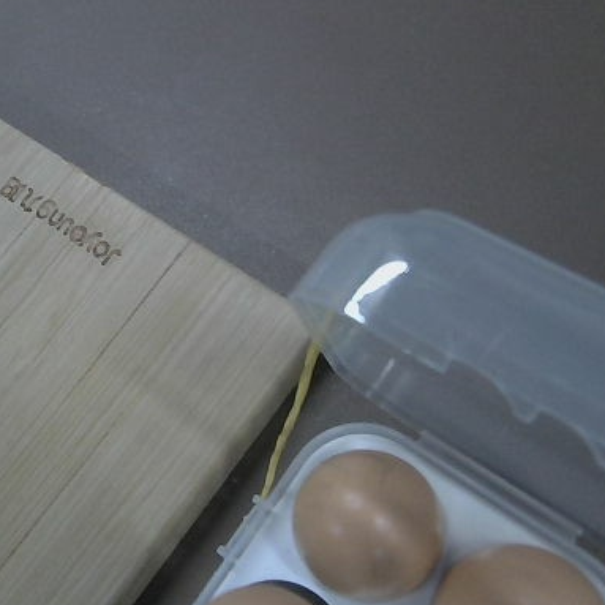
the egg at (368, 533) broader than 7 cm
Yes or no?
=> no
